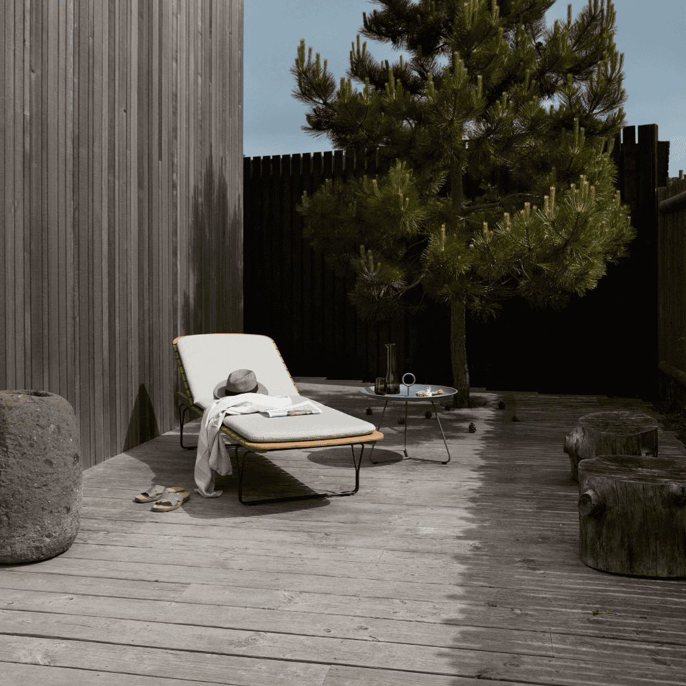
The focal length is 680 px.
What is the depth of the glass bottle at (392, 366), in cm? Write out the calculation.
Endpoints: (390, 343), (393, 394)
Physical size ~ 31.7 cm
Size in pixels = sqrt((393 - 390)**2 + (394 - 343)**2) = 51 px
Depth = focal length * physical size / size in pixels = 680 * 31.7 / 51 = 422.7 cm
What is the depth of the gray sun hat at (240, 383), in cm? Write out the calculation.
Endpoints: (213, 392), (266, 388)
Physical size ~ 30.4 cm
Size in pixels = sqrt((266 - 213)**2 + (392 - 388)**2) = 53 px
Depth = focal length * physical size / size in pixels = 680 * 30.4 / 53 = 390.0 cm
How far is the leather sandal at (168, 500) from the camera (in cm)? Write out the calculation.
Endpoints: (151, 510), (189, 494)
Physical size ~ 18.9 cm
Size in pixels = sqrt((189 - 151)**2 + (510 - 494)**2) = 41 px
Depth = focal length * physical size / size in pixels = 680 * 18.9 / 41 = 313.5 cm
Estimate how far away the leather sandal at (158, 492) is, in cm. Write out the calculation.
Endpoints: (134, 501), (178, 486)
Physical size ~ 21.5 cm
Size in pixels = sqrt((178 - 134)**2 + (501 - 486)**2) = 46 px
Depth = focal length * physical size / size in pixels = 680 * 21.5 / 46 = 317.8 cm
